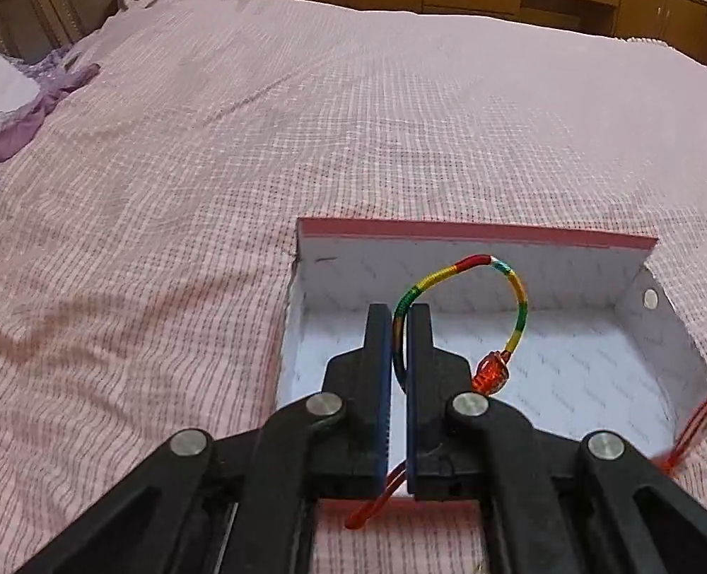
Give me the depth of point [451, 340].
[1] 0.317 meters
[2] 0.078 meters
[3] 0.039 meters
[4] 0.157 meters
[1] 0.317 meters
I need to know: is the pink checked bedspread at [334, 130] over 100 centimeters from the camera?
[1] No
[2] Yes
[1] No
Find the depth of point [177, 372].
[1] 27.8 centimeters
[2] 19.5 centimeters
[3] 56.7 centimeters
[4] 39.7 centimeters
[1] 27.8 centimeters
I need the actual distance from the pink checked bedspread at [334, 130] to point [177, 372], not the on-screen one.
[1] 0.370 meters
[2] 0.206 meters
[1] 0.370 meters
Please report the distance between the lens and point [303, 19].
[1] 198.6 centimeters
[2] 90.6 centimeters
[2] 90.6 centimeters
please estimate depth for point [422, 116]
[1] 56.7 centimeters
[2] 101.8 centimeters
[1] 56.7 centimeters
